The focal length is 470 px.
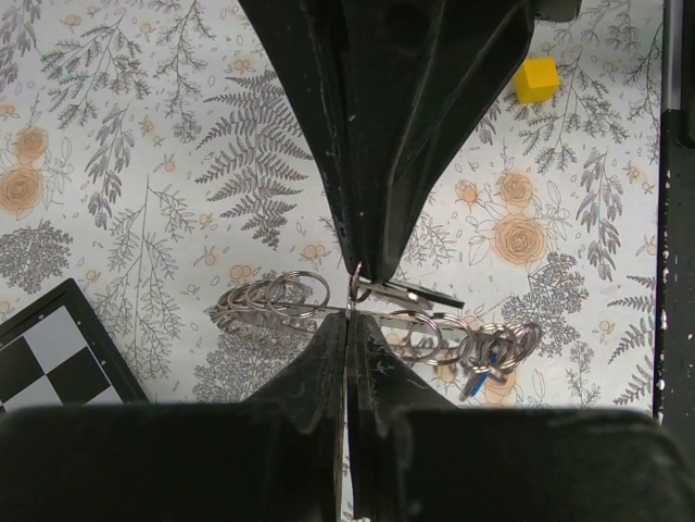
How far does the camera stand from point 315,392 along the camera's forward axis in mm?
82

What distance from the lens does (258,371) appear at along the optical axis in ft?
1.16

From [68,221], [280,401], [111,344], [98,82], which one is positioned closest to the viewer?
[280,401]

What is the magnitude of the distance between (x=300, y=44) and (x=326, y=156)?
0.084 feet

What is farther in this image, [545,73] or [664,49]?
[664,49]

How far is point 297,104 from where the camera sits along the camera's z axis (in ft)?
0.33

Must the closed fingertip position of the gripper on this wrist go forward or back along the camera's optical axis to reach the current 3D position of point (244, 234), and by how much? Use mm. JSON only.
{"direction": "forward", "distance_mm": 227}

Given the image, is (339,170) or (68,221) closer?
(339,170)

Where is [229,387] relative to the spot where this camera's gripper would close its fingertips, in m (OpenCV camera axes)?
(-0.091, 0.075, 0.204)

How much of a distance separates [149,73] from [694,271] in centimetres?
47.7

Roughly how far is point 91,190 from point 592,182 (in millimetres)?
410

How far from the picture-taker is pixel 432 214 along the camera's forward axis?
1.218ft

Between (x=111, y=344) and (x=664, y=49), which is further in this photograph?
(x=664, y=49)

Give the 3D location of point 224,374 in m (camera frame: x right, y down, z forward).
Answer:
(-0.093, 0.086, 0.355)

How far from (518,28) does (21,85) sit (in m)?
0.45

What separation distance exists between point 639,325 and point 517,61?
0.996 feet

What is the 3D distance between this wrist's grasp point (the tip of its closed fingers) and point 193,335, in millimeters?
247

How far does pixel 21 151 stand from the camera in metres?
0.40

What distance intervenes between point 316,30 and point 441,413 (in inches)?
2.98

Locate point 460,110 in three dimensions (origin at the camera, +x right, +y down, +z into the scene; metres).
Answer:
(0.031, -0.040, 0.125)

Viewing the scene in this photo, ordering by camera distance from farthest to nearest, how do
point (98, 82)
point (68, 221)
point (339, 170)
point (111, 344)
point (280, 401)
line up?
1. point (98, 82)
2. point (68, 221)
3. point (111, 344)
4. point (339, 170)
5. point (280, 401)

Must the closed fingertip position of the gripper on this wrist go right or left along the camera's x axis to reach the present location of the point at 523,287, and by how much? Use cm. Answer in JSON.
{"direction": "right", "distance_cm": 13.4}

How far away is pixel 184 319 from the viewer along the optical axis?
0.36 m

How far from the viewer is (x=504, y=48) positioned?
11.9 cm

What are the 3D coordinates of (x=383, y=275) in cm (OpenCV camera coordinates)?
(1.0, 0.4, 13.3)

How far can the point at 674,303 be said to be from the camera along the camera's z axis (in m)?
0.35

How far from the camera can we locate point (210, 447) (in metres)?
0.03
